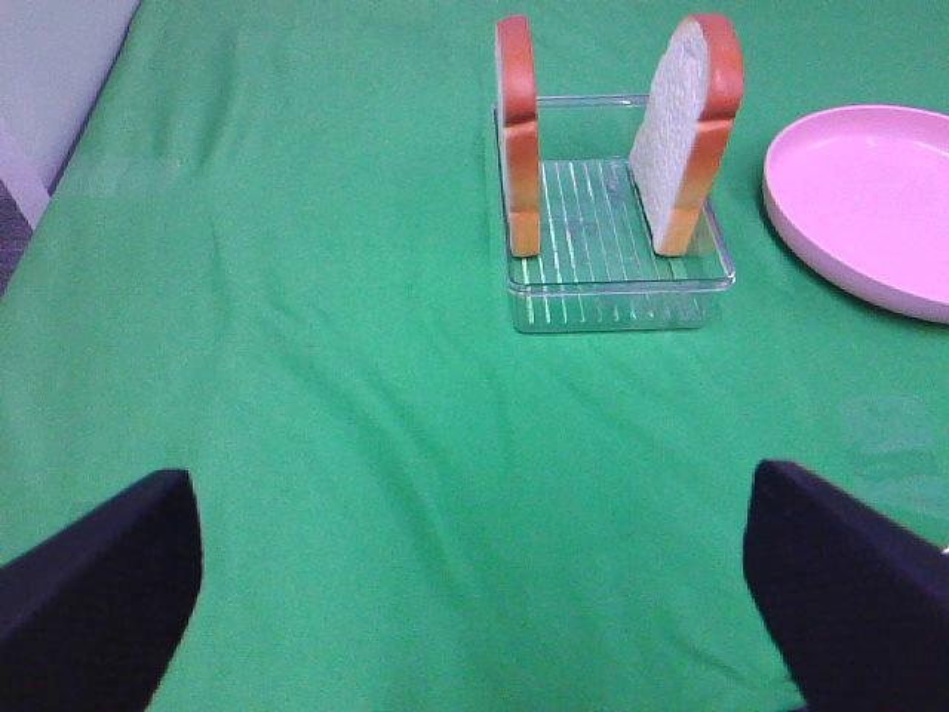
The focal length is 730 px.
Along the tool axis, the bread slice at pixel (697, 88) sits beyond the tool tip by 34.1 centimeters.
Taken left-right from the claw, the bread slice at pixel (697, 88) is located 13.5 centimeters to the right.
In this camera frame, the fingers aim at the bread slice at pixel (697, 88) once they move up.
